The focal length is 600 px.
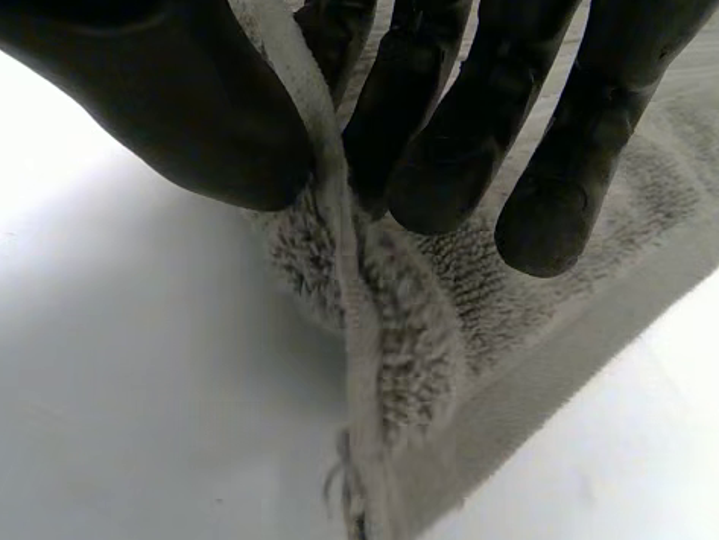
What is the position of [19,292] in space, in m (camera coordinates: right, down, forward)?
(-0.068, 0.005, 0.117)

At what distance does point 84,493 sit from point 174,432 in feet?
0.062

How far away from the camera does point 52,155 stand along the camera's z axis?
5.22 inches

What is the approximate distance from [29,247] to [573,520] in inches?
5.58

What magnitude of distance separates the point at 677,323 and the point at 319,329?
130 mm

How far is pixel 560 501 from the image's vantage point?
5.89 inches

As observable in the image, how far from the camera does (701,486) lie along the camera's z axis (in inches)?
6.83

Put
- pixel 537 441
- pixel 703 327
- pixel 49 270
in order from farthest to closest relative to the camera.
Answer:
pixel 703 327 → pixel 537 441 → pixel 49 270

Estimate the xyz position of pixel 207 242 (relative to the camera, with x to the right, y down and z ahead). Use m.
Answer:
(-0.035, -0.006, 0.139)

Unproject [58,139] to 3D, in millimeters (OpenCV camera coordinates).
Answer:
(-68, -30, 135)

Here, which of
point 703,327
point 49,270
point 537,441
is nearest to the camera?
point 49,270

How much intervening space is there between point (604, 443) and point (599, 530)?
0.024 m

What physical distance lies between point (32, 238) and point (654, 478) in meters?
0.170

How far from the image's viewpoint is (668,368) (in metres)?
0.189

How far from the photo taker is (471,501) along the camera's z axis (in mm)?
139

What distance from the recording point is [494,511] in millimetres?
140

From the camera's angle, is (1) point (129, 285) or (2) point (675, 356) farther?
(2) point (675, 356)

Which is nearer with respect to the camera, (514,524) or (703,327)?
(514,524)

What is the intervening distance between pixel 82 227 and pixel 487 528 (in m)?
0.113

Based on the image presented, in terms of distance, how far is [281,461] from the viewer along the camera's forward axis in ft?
0.406

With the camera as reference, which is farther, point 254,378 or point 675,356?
point 675,356

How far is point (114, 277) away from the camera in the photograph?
0.126 metres

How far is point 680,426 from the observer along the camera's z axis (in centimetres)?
18.1
